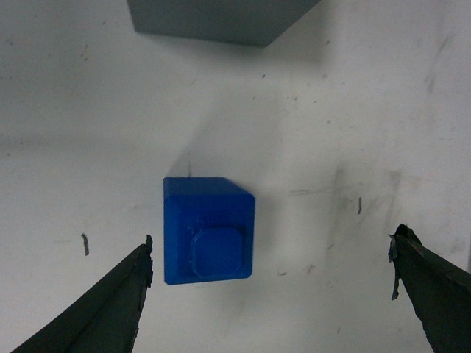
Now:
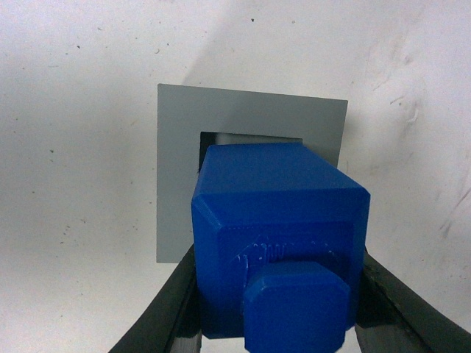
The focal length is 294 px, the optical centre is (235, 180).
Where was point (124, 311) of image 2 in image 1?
[72, 180]
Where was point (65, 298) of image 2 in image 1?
out of view
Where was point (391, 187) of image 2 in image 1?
[374, 27]
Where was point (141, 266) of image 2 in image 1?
[95, 112]
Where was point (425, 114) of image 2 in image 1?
out of view
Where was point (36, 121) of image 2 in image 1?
out of view
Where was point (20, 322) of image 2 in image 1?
out of view
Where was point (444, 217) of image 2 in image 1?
[427, 66]
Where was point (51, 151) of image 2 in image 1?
out of view
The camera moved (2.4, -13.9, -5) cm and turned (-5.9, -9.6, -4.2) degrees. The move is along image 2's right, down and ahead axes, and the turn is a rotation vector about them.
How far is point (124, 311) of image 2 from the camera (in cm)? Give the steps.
In image 1: (72, 180)
Lens distortion: small
With the camera's turn undone = (72, 180) rotated by (5.9, 9.6, 4.2) degrees = (132, 141)
Parallax in y = 141 − 311 = -170 px
Pixels from centre = 141 − 180 = -39 px
Depth = (focal length × move down − pixels from centre × move ahead) / parallax = (294 × (-13.9) − (-39) × (-5)) / (-170) = (-4086.6 − 195) / (-170) = -4281.6 / (-170) = 25.2 cm
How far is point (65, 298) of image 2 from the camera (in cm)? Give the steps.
In image 1: out of view, so can't triangulate
Depth by eye ≈ 24.2 cm
